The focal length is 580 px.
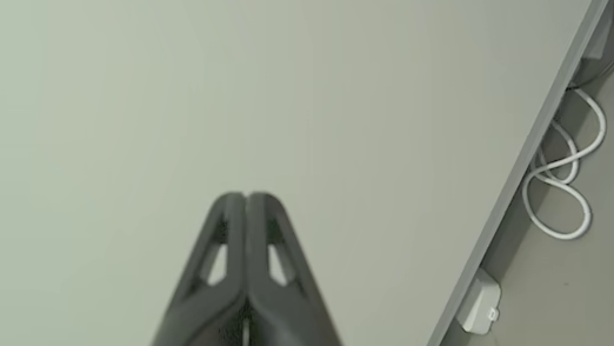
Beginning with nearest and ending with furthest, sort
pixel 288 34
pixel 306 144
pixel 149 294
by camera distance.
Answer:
pixel 288 34, pixel 306 144, pixel 149 294

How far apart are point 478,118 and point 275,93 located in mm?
273

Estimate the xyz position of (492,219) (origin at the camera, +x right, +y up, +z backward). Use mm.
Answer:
(269, -68, -870)

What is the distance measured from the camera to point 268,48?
0.709m

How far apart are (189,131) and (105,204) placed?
0.170 metres

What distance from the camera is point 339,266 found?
89.1 centimetres

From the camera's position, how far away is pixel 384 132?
0.783m

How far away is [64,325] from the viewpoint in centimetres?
89.9

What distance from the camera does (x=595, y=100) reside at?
81.2 centimetres

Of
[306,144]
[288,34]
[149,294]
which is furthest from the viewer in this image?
[149,294]

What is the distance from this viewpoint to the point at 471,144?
80.7 centimetres

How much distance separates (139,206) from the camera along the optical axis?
802 millimetres

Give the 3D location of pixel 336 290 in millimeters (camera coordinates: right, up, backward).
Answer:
(45, -184, -913)

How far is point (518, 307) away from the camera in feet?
2.955

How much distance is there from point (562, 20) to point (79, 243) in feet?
2.352

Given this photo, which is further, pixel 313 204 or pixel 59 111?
pixel 313 204

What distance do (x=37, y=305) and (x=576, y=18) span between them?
0.867 metres

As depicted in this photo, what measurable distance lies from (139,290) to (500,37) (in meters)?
0.627

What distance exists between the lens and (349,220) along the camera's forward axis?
2.794 feet

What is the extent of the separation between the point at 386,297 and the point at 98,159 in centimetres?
49.5

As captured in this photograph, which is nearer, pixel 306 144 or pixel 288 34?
pixel 288 34

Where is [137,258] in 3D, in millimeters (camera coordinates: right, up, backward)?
(-257, -128, -846)

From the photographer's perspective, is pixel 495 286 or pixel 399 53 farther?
pixel 495 286
